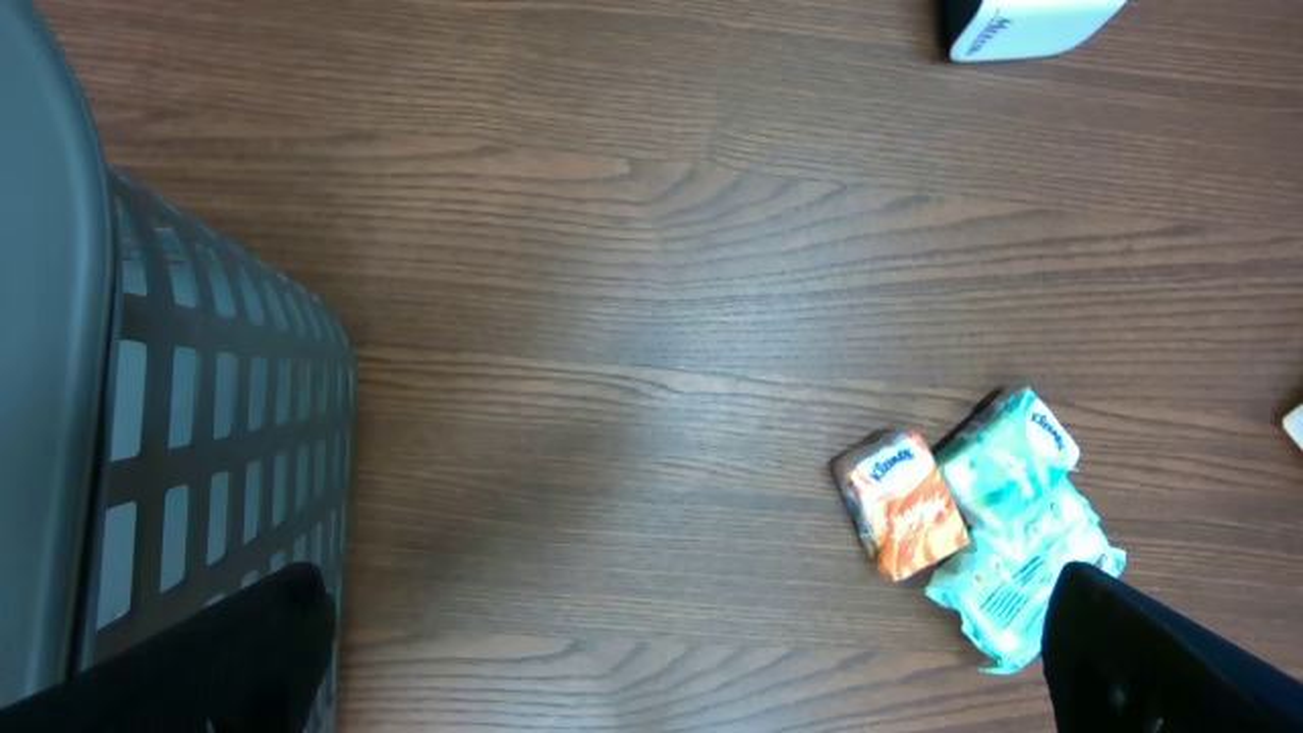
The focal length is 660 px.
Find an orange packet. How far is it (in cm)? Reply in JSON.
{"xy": [902, 508], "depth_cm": 37.6}
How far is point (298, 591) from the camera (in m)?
0.084
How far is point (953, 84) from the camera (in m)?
0.414
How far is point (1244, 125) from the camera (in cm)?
43.1
